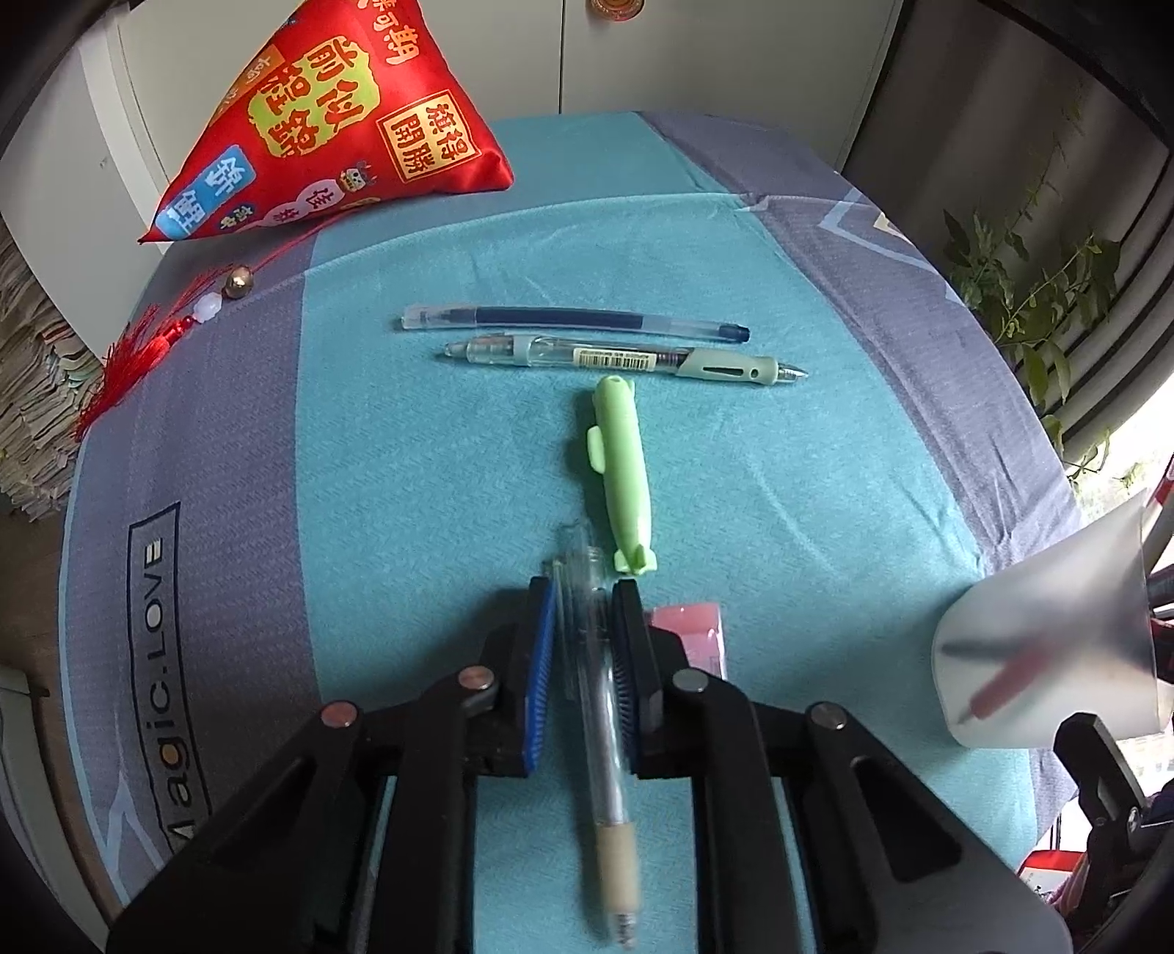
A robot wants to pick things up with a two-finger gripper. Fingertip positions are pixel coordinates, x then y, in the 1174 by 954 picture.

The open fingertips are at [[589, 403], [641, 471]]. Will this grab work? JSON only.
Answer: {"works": false, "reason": "too_narrow"}

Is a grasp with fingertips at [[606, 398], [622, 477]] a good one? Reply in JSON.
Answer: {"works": false, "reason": "too_narrow"}

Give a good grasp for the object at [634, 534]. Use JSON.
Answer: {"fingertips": [[542, 479], [685, 461]]}

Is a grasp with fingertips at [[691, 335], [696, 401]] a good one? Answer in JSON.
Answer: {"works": true}

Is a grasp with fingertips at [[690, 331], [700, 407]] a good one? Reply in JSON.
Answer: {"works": true}

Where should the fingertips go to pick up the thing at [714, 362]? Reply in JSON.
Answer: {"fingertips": [[681, 323], [695, 416]]}

